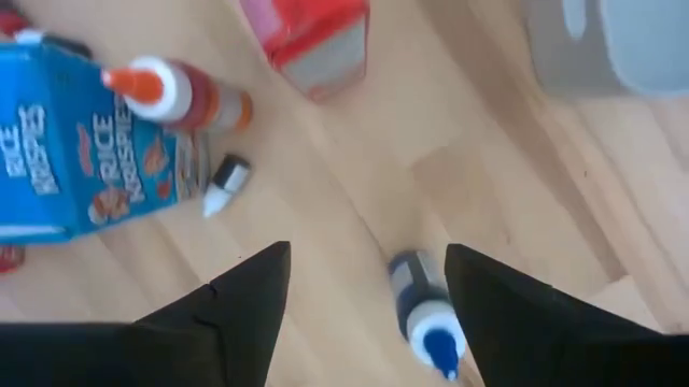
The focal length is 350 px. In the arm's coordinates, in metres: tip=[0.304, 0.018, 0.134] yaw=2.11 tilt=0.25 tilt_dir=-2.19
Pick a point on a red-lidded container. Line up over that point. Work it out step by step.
Red-lidded container: pixel (312, 31)
Spot straight below the gripper: (376, 194)
Error right in the image ≈ -0.023 m
Error up in the image ≈ 0.074 m
Image right, in the arm's axes = (cos(yaw), sin(yaw)) = (cos(2.11), sin(2.11)) = (-0.513, 0.858)
Image up, in the arm's axes = (-sin(yaw), cos(yaw)) = (-0.858, -0.513)
Move = error right × image right + error up × image up = -0.023 × (-0.513, 0.858) + 0.074 × (-0.858, -0.513) = (-0.052, -0.058) m
New position = tip + move = (0.304, 0.018) + (-0.052, -0.058) = (0.252, -0.040) m
Distance to move = √((-0.052)² + (-0.058)²) = 0.078 m
Lined up before the move (within 0.02 m)? 0.078 ≥ 0.02, so no
